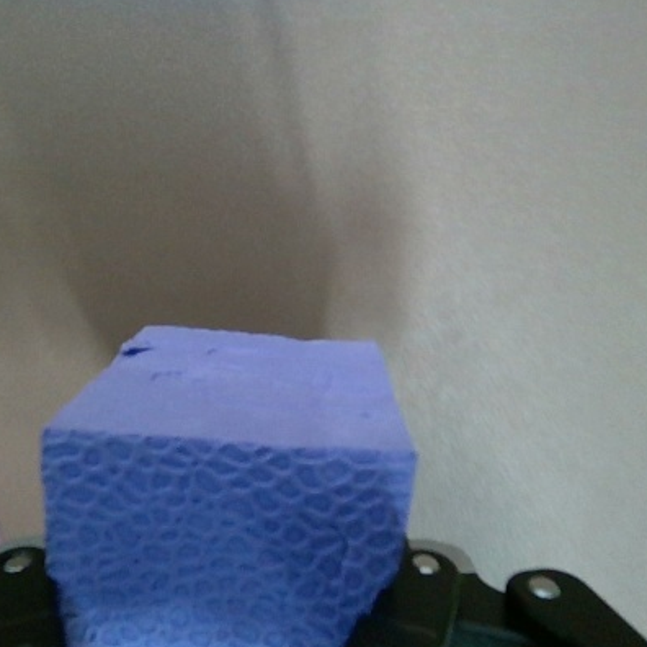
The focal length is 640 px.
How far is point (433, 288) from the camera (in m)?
0.184
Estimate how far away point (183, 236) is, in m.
0.184
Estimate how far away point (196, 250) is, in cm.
18.5
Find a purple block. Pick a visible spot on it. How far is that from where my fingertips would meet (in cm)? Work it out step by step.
Where the fingertips would meet: pixel (244, 525), depth ≈ 16.4 cm
Purple block: pixel (231, 471), depth ≈ 10.2 cm
Forward = object depth − fingertip depth = 10.2 − 16.4 = -6.2 cm
Right of the fingertips ≈ 0.2 cm
Down from the fingertips ≈ -3.2 cm
Distance = √(forward² + right² + down²) = √((-6.2)² + 0.2² + (-3.2)²) = 7.0 cm
